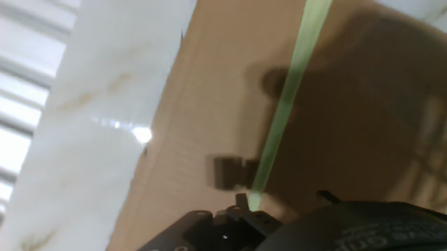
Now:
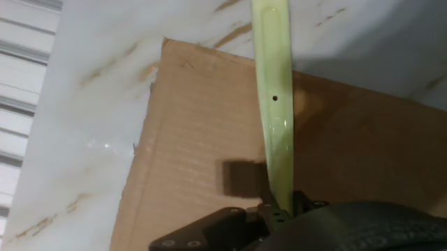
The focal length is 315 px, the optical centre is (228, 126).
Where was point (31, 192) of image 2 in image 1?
[74, 72]
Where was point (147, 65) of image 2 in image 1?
out of view
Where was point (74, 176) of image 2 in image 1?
[118, 62]
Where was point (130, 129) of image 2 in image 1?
[177, 24]
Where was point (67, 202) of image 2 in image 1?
[108, 87]
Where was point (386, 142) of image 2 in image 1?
[418, 71]
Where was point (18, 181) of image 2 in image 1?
[62, 60]
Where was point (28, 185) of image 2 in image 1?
[72, 66]
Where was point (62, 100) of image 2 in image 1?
out of view
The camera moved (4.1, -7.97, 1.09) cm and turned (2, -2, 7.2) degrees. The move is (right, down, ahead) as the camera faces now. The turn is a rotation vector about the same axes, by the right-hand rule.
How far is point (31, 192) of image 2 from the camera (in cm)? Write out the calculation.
Same point in image 1: (74, 72)
Lens distortion: small
With the camera's turn undone = (74, 72) rotated by (-2, 2, -7.2) degrees = (83, 103)
Disparity in y = 103 - 192 = -89 px
Pixels from centre = 103 - 126 = -23 px
Depth = (focal length · move down - pixels from centre · move ahead) / disparity = (315 · (-7.97) - (-23) · 1.09) / (-89) = (-2510.55 - (-25.07)) / (-89) = -2485.48 / (-89) = 27.9 cm
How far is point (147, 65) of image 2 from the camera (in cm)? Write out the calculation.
Same point in image 1: out of view, so can't triangulate
Depth ≈ 28.3 cm
